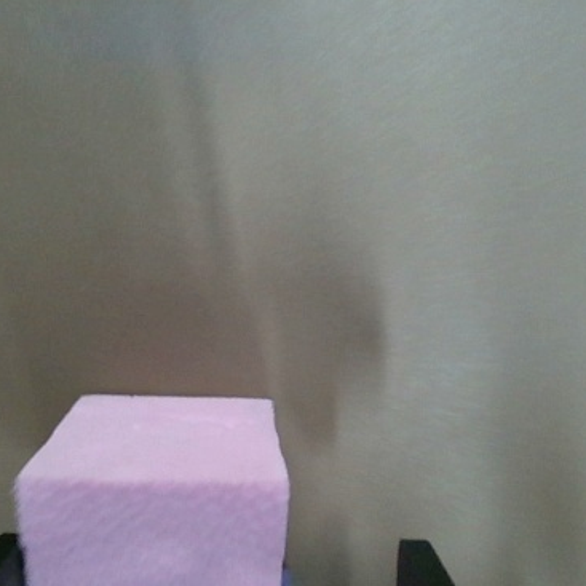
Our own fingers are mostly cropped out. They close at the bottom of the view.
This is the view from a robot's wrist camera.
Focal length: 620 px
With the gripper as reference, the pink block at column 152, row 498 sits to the left.
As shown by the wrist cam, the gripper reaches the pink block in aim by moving up.
